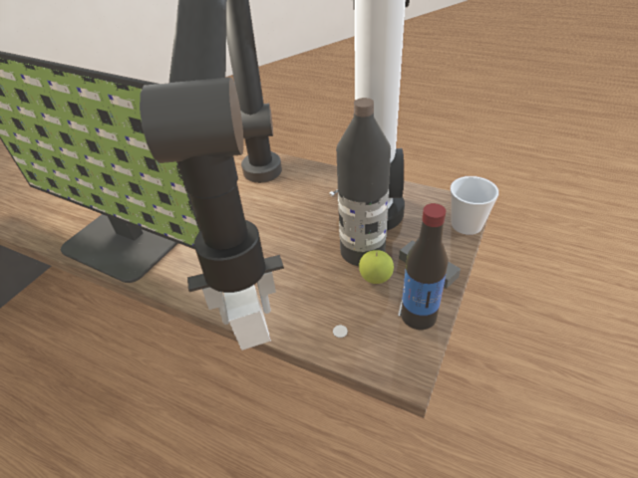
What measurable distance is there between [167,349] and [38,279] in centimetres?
69.7

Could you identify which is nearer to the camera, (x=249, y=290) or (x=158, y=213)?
(x=249, y=290)

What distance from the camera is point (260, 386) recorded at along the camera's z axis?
136.7 cm

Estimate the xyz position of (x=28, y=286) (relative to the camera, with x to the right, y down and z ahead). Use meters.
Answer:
(-1.133, 0.185, 1.739)

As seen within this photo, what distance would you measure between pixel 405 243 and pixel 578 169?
1.606m

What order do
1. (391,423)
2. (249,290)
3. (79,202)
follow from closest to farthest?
1. (249,290)
2. (79,202)
3. (391,423)

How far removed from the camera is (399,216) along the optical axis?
905 mm

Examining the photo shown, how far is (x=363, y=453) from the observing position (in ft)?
3.955

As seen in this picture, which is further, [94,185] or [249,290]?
[94,185]

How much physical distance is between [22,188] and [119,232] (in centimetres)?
37.8

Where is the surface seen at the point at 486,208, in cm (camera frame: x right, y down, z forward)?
(31.5, -5.7, 83.6)

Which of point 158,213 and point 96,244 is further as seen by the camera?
point 96,244

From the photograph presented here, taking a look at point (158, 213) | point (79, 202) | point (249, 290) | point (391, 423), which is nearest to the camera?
point (249, 290)

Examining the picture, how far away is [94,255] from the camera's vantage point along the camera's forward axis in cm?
89.9

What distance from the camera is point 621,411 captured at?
124.5 centimetres

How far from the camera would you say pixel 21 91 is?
2.438 feet

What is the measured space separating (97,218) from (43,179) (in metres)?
0.128

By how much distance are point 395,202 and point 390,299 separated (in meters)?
0.231

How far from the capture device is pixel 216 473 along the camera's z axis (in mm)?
1191

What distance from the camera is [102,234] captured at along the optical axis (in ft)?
3.101

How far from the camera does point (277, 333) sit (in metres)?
0.747

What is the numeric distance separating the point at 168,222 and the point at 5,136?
0.408m

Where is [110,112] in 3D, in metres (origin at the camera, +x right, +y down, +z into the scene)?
(-0.309, -0.188, 0.660)
